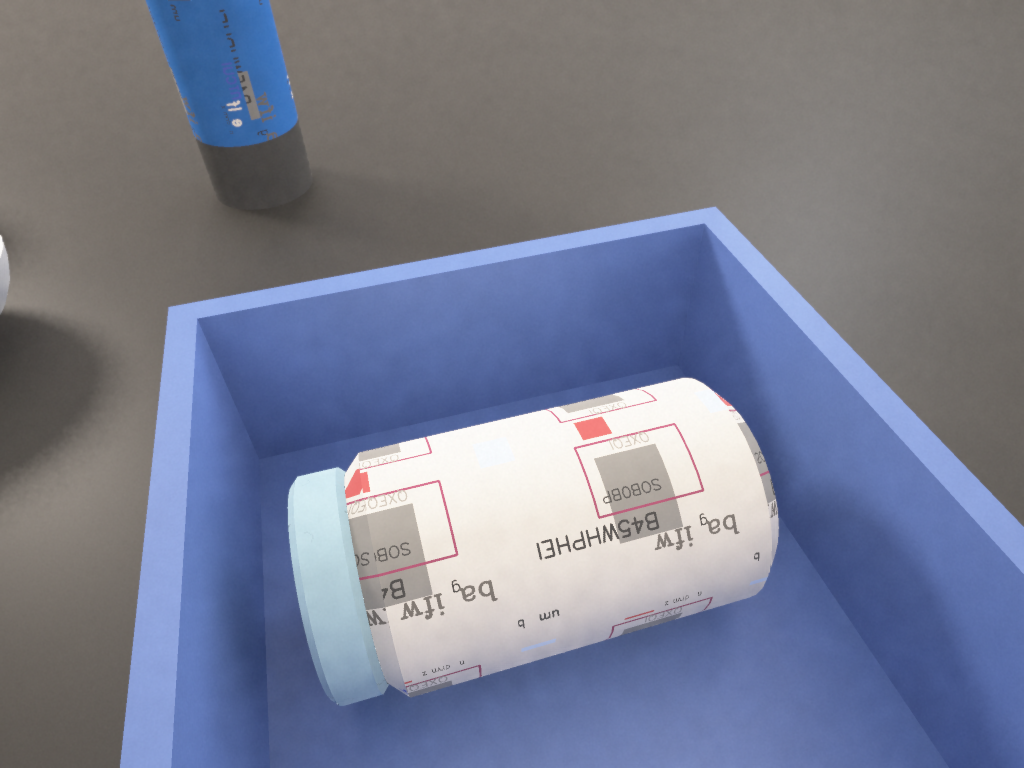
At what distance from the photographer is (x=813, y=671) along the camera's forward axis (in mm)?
213

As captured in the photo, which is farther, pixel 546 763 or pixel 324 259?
pixel 324 259

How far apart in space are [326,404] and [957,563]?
20.8 centimetres

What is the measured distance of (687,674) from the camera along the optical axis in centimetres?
21.3

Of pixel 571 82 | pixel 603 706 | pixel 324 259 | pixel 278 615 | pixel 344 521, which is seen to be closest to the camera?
pixel 344 521

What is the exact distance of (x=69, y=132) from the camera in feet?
1.660

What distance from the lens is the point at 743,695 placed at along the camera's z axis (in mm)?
208

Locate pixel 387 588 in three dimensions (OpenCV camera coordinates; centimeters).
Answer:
(-3.0, 4.9, 16.8)

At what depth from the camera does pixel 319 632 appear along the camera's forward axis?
0.168 m

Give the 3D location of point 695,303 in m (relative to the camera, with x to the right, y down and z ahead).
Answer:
(0.074, -0.032, 0.281)

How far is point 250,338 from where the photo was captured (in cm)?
23.9

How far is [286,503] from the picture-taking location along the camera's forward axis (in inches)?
10.34

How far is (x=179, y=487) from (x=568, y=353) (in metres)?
0.158

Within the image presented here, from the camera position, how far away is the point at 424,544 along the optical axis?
17.2 centimetres

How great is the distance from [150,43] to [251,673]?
0.639m

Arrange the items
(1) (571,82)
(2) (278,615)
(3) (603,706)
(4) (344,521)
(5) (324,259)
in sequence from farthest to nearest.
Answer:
(1) (571,82), (5) (324,259), (2) (278,615), (3) (603,706), (4) (344,521)

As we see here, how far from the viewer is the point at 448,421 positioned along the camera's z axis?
29.0 centimetres

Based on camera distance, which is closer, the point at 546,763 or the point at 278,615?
the point at 546,763

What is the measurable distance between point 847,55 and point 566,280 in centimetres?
46.1

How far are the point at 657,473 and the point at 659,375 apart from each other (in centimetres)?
12.8

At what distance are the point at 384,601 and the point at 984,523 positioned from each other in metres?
0.143

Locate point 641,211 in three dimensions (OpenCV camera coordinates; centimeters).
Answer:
(7.6, -10.1, 40.8)

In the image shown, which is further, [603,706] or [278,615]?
[278,615]
